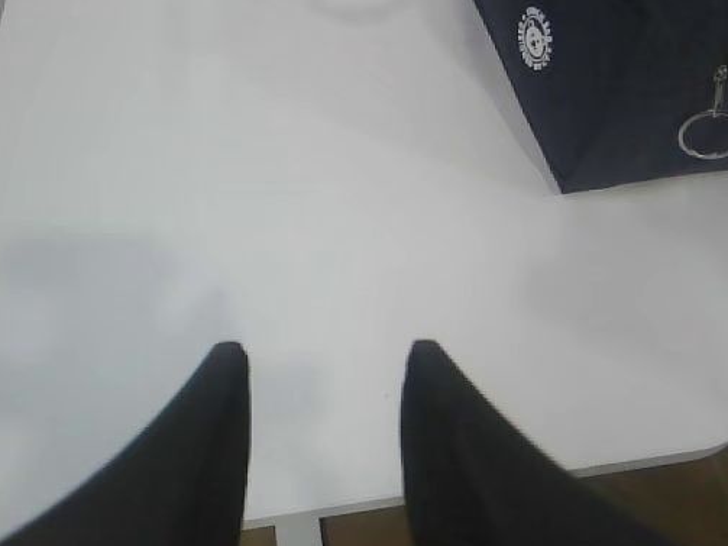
In the tool frame, what's the up-or-down component of the offset to the spot seen at x=630, y=23 from the tool axis? Round it. Say it as you would aloud.
four centimetres up
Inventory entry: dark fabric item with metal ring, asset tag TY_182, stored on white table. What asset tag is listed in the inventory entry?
The asset tag listed is TY_182.
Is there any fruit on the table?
No, there is no fruit on the table.
lateral offset of the spot seen at x=630, y=23 from the gripper fingers? Round it. Say it as you would aloud.
thirteen centimetres to the right
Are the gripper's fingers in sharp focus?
No, the gripper's fingers look blurry.
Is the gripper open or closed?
The gripper is open, with a clear gap between its two fingers.
How far is the small round white logo seen at x=542, y=38 in front of your fingers, counting only the gripper's forward direction? Round it. Say it as you would aloud.
twenty-seven centimetres
Tell me whether the jaws would still fall short of the spot seen at x=630, y=23 once pushed 30 centimetres along their axis.
no
